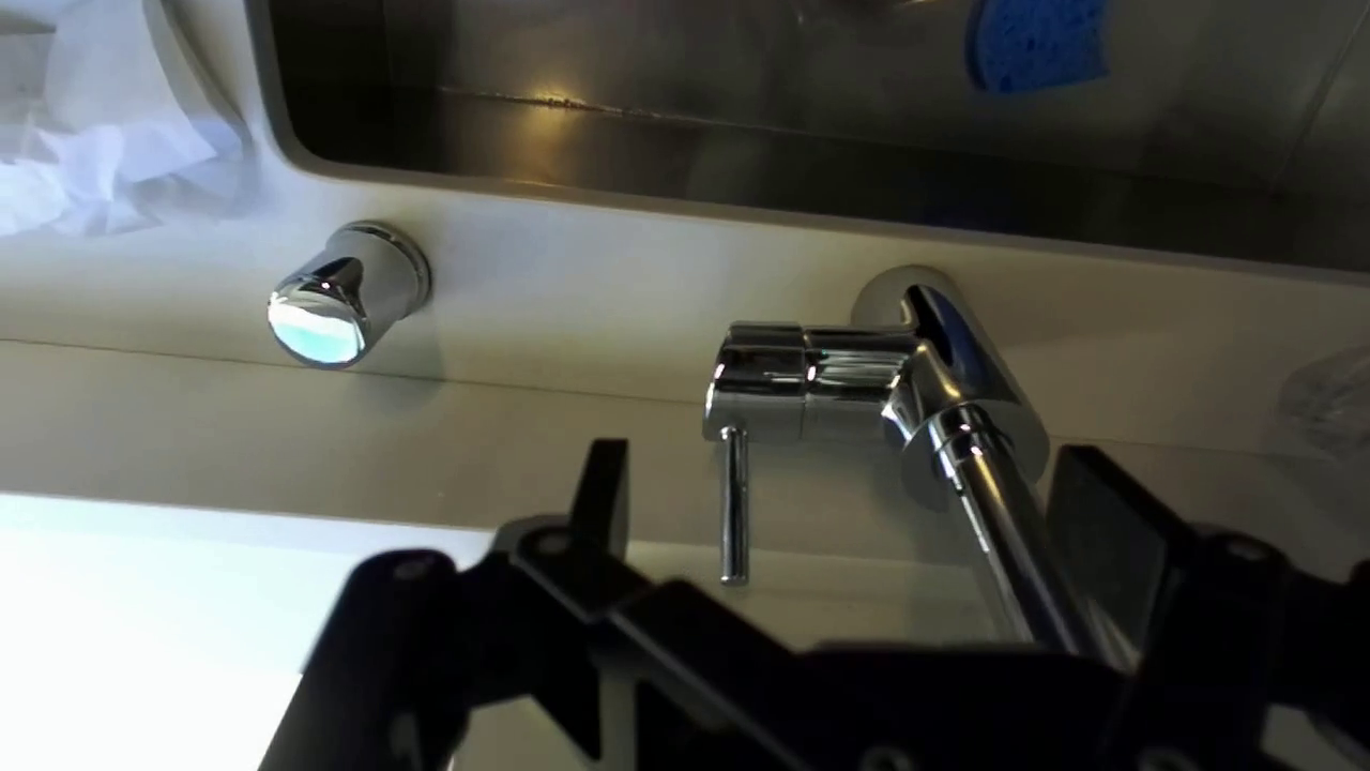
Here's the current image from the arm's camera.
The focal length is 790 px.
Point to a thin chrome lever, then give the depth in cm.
x=734, y=508, 28.4 centimeters
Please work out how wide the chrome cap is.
Close to 4.1 centimeters.
